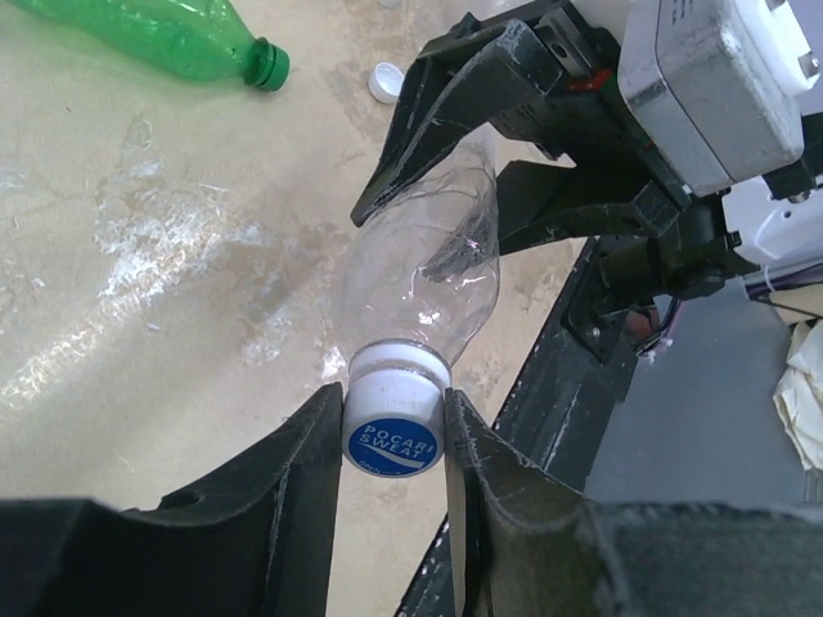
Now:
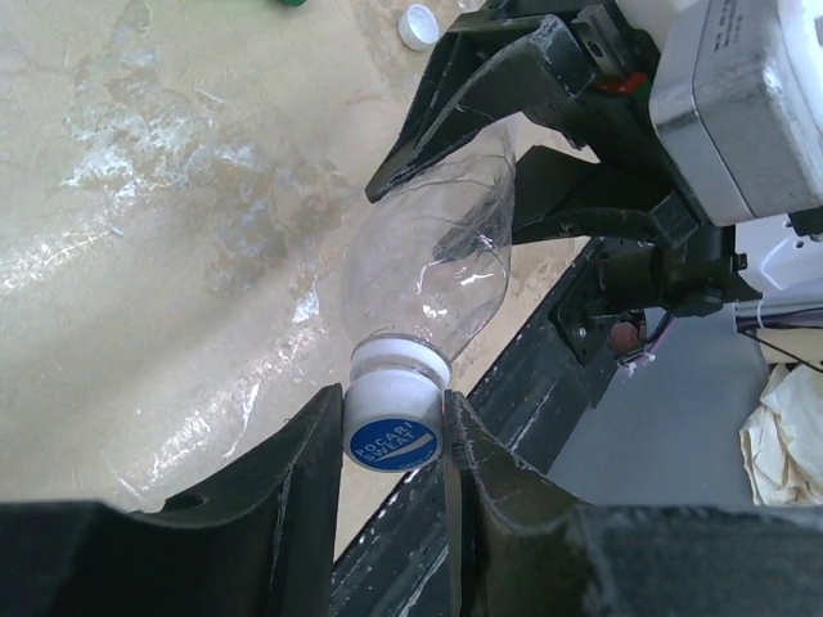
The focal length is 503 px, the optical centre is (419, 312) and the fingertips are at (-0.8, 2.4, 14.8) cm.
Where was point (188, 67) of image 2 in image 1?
[190, 166]
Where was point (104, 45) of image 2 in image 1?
[116, 165]
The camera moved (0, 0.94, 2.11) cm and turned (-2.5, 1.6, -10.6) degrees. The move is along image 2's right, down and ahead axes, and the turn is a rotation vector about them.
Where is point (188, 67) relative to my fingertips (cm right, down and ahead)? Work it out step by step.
In image 1: (190, 166)
Lens distortion: small
Without the rotation = (190, 166) rotated by (2.5, -1.6, 10.6) degrees = (203, 98)
Disparity in y = 98 - 67 = 31 px
Pixels from centre = 98 - 312 = -214 px
Depth = (focal length * move down - pixels from centre * move ahead) / disparity = (503 * 0.94 - (-214) * 2.11) / 31 = (472.82 - (-451.54)) / 31 = 924.36 / 31 = 29.8 cm
Right of the camera: about -13.9 cm
Down from the camera: about -14.7 cm
Offset = (right, down, depth) - fingertips = (-13.9, -14.7, 29.8) - (-0.8, 2.4, 14.8) = (-13.1, -17.1, 15.0) cm
Would the fingertips close on that exact spot? no
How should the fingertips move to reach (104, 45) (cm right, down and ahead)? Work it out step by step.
In image 1: (116, 165)
Lens distortion: small
Without the rotation = (116, 165) rotated by (2.5, -1.6, 10.6) degrees = (127, 82)
Disparity in y = 82 - 45 = 37 px
Pixels from centre = 82 - 312 = -230 px
Depth = (focal length * move down - pixels from centre * move ahead) / disparity = (503 * 0.94 - (-230) * 2.11) / 37 = (472.82 - (-485.3)) / 37 = 958.12 / 37 = 25.9 cm
Right of the camera: about -16.5 cm
Down from the camera: about -14.0 cm
Offset = (right, down, depth) - fingertips = (-16.5, -14.0, 25.9) - (-0.8, 2.4, 14.8) = (-15.7, -16.4, 11.1) cm
Would the fingertips close on that exact spot? no
